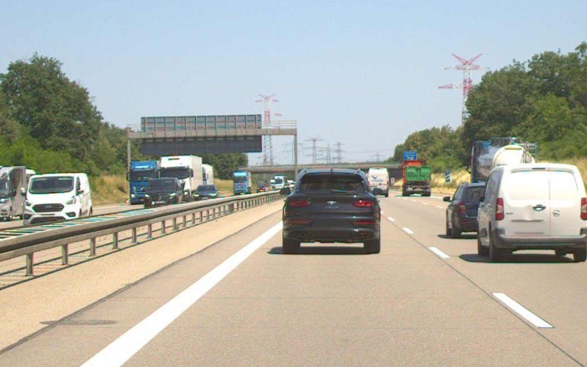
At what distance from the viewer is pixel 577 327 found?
20.1m

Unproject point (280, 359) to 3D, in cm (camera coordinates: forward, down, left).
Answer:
(1643, 148, 11)

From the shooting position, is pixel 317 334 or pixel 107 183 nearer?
pixel 317 334

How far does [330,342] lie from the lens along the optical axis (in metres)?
18.2

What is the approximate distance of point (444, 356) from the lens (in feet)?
55.0

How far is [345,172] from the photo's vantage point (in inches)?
1479

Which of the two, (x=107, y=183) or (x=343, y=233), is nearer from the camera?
(x=343, y=233)

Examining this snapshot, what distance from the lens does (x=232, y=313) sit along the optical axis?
21.8 meters

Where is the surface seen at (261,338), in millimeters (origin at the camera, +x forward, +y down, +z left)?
(18666, 1475, 309)

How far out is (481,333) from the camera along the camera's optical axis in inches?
766

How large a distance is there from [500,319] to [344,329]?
7.64 feet

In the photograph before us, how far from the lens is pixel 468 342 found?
18.3 m

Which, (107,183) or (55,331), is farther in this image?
(107,183)

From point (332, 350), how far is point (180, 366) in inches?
77.9

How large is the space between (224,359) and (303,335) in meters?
2.51

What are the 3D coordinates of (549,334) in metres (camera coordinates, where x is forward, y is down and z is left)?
(19.19, 1.48, -2.53)

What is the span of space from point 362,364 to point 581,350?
99.3 inches

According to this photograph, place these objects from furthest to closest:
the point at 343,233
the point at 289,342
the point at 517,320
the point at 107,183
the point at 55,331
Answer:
1. the point at 107,183
2. the point at 343,233
3. the point at 517,320
4. the point at 55,331
5. the point at 289,342

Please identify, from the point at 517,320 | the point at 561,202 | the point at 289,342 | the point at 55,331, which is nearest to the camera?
the point at 289,342

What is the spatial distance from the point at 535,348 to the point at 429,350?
3.41 feet

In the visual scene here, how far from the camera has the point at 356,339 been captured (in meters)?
18.5

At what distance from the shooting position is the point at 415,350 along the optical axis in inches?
687

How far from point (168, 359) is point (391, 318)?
5.24 metres
